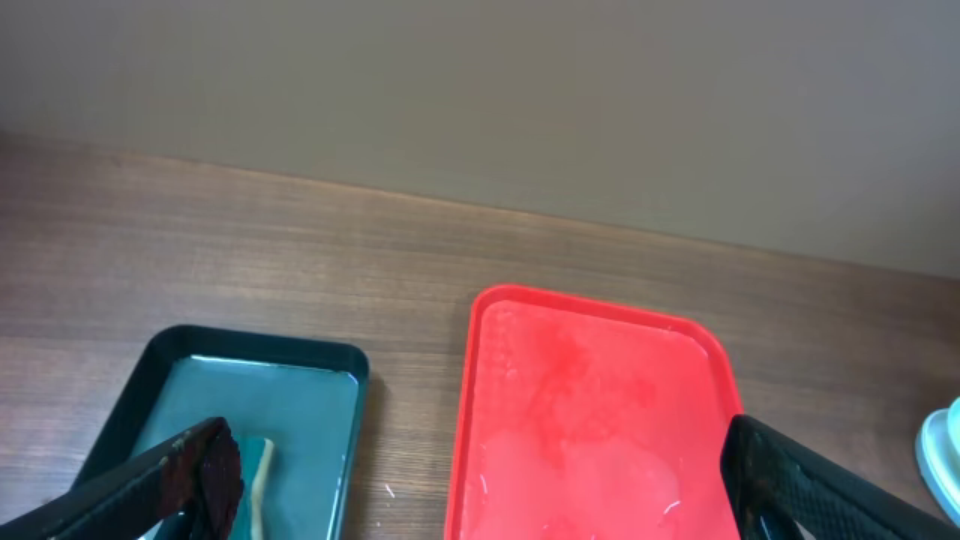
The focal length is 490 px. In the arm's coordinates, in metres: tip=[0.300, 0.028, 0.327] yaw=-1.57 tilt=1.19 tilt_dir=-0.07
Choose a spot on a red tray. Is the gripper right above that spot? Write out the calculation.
Red tray: pixel (602, 405)
Where the gripper would land: below the picture
Error right in the picture ≈ 0.190 m
Error up in the picture ≈ 0.189 m
Picture right, in the arm's axes = (cos(yaw), sin(yaw)) = (cos(-1.57), sin(-1.57)) = (0.001, -1.000)
Picture up, in the arm's axes = (-sin(yaw), cos(yaw)) = (1.000, 0.001)
Move = error right * picture right + error up * picture up = 0.190 * (0.001, -1.000) + 0.189 * (1.000, 0.001) = (0.189, -0.190) m
Goal = tip + move = (0.300, 0.028) + (0.189, -0.190) = (0.489, -0.162) m
Distance to move = sqrt(0.189^2 + (-0.190)^2) = 0.268 m
Lined up (within 0.02 m)? 0.268 >= 0.02, so no
